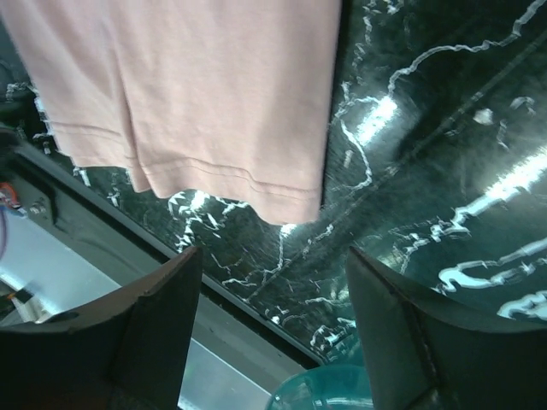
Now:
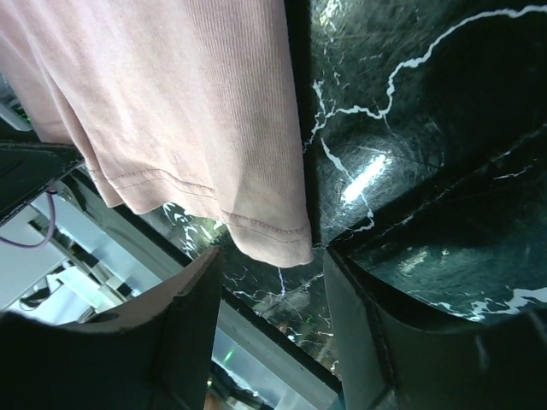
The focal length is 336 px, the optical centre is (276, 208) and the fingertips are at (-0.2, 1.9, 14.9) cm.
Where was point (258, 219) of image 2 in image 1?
[286, 184]
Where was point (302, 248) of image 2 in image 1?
[315, 206]
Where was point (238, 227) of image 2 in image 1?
[266, 194]
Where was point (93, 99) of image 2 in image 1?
[153, 96]
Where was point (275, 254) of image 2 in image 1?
[294, 213]
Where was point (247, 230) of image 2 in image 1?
[274, 195]
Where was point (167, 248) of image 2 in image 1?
[151, 250]
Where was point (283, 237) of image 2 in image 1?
[304, 195]
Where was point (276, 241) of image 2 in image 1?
[298, 200]
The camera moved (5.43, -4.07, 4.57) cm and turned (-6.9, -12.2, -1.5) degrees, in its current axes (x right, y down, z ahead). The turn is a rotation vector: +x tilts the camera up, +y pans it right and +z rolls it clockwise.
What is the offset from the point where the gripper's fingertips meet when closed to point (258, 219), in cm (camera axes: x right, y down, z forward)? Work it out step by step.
In image 1: (286, 184)
Lens distortion: small
With the camera's turn undone = (286, 184) rotated by (6.9, 12.2, 1.5) degrees = (361, 143)
Disparity in x = 361 − 258 = 103 px
Pixels from centre = 361 − 276 = 85 px
Depth = (focal length × move right − pixels from centre × move ahead) ÷ disparity = (336 × 5.43 − 85 × 4.57) ÷ 103 = (1824.48 − 388.45) ÷ 103 = 1436.03 ÷ 103 = 13.9 cm
Right of the camera = (x − centre x) × depth ÷ focal length = (258 − 276) × 13.9 ÷ 336 = -0.7 cm
Down from the camera = (y − centre y) × depth ÷ focal length = (219 − 208) × 13.9 ÷ 336 = 0.5 cm
From the fingertips = (right, down, depth) − fingertips = (-0.7, 0.5, 13.9) − (-0.2, 1.9, 14.9) = (-0.5, -1.4, -1.0) cm
Would the fingertips close on that exact spot? maybe
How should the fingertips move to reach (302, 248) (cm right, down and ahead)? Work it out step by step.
In image 1: (315, 206)
Lens distortion: small
With the camera's turn undone = (315, 206) rotated by (6.9, 12.2, 1.5) degrees = (392, 166)
Disparity in x = 392 − 302 = 90 px
Pixels from centre = 392 − 276 = 116 px
Depth = (focal length × move right − pixels from centre × move ahead) ÷ disparity = (336 × 5.43 − 116 × 4.57) ÷ 90 = (1824.48 − 530.12) ÷ 90 = 1294.36 ÷ 90 = 14.4 cm
Right of the camera = (x − centre x) × depth ÷ focal length = (302 − 276) × 14.4 ÷ 336 = 1.1 cm
Down from the camera = (y − centre y) × depth ÷ focal length = (248 − 208) × 14.4 ÷ 336 = 1.7 cm
From the fingertips = (right, down, depth) − fingertips = (1.1, 1.7, 14.4) − (-0.2, 1.9, 14.9) = (1.3, -0.2, -0.5) cm
Would the fingertips close on that exact spot? yes
